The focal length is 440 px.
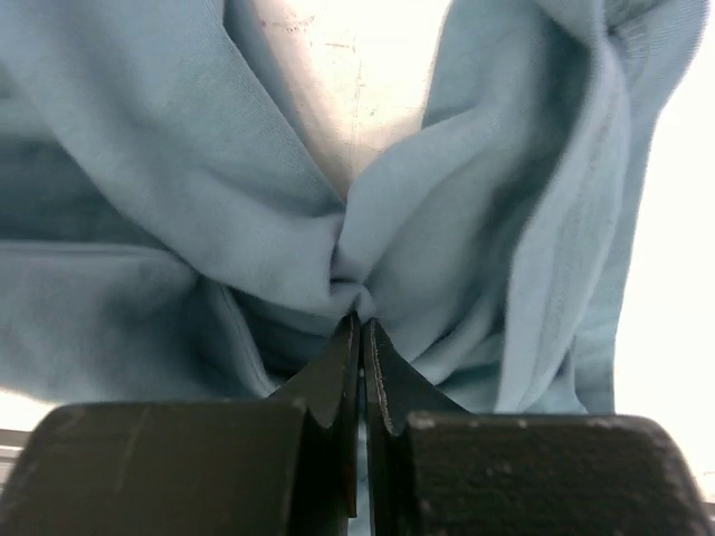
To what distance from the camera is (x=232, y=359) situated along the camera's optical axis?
173mm

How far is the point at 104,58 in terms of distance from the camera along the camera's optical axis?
0.130 m

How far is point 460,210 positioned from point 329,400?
0.090 meters

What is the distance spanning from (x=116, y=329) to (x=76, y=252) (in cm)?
3.1

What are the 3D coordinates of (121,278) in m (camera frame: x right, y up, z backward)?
(-0.084, -0.001, -0.150)

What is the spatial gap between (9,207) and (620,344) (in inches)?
9.69

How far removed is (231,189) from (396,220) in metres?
0.056

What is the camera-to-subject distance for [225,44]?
0.125 m

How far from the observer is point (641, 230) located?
0.157 meters

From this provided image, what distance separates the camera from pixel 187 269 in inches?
6.29

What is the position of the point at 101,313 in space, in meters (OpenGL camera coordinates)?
(-0.089, -0.013, -0.146)

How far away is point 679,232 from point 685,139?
35 millimetres

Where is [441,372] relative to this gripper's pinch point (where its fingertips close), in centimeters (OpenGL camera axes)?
(3.1, -2.1, -2.6)

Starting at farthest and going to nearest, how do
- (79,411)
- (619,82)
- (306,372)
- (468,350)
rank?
(468,350), (619,82), (306,372), (79,411)

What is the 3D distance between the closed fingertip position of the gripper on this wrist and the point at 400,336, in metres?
0.026

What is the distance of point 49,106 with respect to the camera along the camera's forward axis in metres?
0.130

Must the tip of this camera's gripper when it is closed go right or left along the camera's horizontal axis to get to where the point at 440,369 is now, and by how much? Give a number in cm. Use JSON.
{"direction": "right", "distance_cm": 3.1}

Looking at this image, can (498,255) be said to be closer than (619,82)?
No

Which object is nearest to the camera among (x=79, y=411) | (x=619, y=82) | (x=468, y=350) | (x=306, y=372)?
(x=79, y=411)

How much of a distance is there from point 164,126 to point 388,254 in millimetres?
83

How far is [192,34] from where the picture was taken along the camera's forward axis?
12.4cm

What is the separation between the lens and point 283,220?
0.145m

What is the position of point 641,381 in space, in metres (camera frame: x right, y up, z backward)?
(0.125, -0.048, -0.197)

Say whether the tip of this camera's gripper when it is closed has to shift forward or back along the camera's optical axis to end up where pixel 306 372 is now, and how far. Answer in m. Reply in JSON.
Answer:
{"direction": "back", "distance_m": 0.054}

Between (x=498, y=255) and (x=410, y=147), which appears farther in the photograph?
(x=498, y=255)

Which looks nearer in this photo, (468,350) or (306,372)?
(306,372)

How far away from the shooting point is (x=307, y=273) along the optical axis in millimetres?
144
